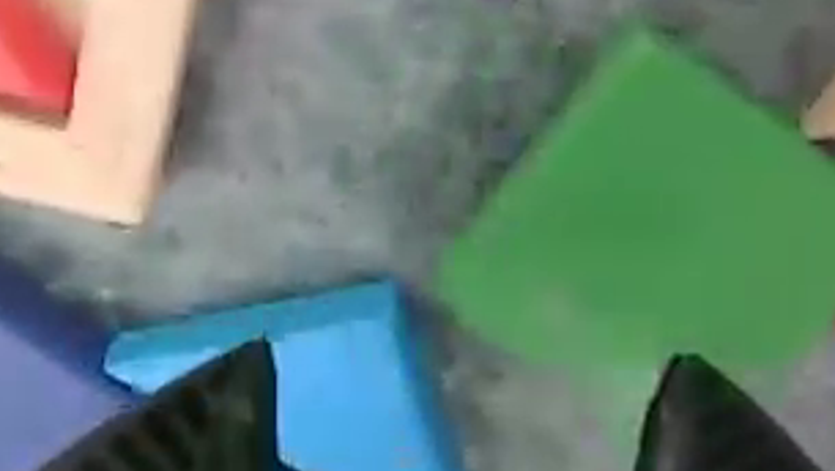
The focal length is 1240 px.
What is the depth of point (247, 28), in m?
0.130
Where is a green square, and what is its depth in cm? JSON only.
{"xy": [669, 223], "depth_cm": 12.8}
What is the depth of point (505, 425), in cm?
15.1
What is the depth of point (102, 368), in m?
0.145
